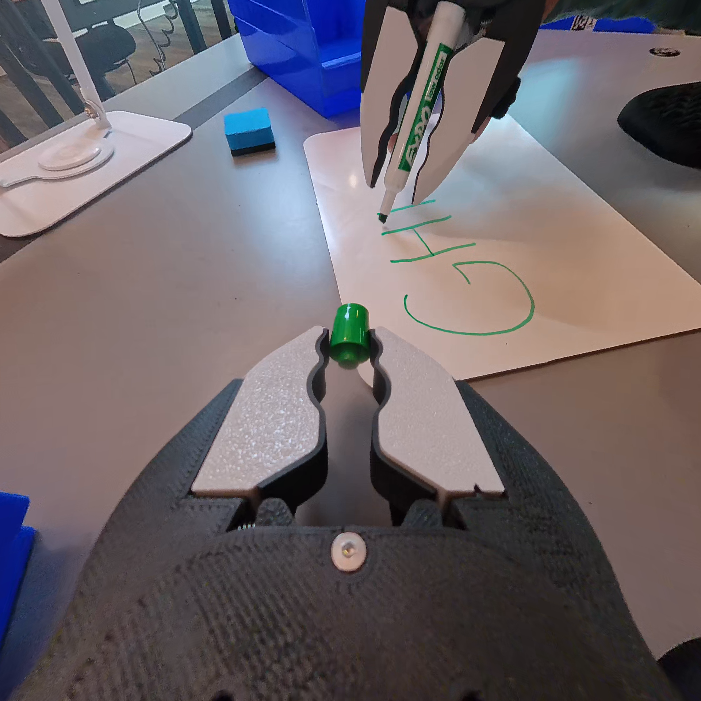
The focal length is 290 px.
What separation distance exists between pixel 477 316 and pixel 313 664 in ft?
0.61

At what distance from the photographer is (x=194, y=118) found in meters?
0.38

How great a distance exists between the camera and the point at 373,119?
0.20 m

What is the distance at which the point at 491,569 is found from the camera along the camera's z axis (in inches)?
1.89

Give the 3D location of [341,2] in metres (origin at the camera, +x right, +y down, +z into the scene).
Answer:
(-0.014, -0.564, 0.477)

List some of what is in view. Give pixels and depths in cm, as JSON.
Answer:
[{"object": "thin white whiteboard sheet", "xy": [531, 212], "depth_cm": 24.2}]

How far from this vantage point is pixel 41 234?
267 mm

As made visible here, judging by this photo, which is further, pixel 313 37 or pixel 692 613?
pixel 313 37

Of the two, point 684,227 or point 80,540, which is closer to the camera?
point 80,540

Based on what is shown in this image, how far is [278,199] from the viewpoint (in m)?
0.27

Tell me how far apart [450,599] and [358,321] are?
0.10 m

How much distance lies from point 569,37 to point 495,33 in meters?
0.49

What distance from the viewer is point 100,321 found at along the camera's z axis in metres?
0.21

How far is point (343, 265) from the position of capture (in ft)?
0.73

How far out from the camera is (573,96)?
344mm

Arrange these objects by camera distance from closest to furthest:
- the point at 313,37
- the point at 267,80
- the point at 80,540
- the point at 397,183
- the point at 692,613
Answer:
the point at 692,613
the point at 80,540
the point at 397,183
the point at 313,37
the point at 267,80

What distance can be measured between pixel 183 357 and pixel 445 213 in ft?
0.76

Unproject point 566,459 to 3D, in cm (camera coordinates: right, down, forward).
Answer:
(10.7, 5.4, 14.5)
